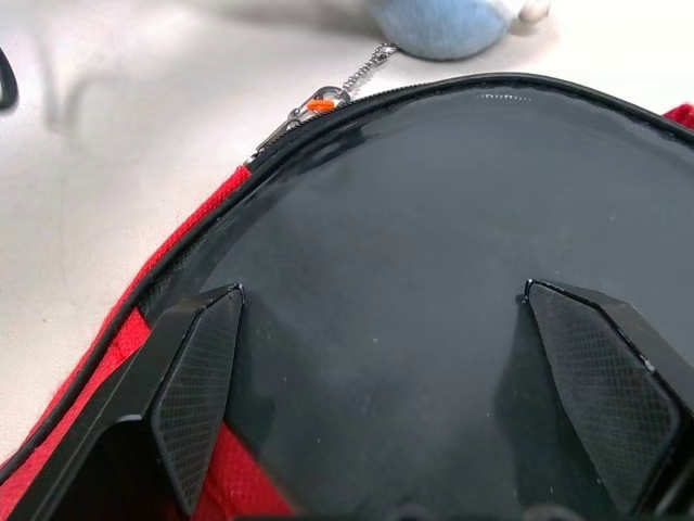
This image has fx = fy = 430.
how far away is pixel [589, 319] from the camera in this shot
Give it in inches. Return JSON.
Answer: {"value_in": 3.1}
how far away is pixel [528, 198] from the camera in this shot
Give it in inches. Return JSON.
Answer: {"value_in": 4.9}
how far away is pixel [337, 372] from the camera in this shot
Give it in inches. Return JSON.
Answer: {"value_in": 3.8}
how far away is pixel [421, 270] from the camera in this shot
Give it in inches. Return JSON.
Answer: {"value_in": 4.4}
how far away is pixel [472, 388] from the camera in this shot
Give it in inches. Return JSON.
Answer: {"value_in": 3.7}
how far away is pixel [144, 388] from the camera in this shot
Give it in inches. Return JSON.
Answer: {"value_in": 2.4}
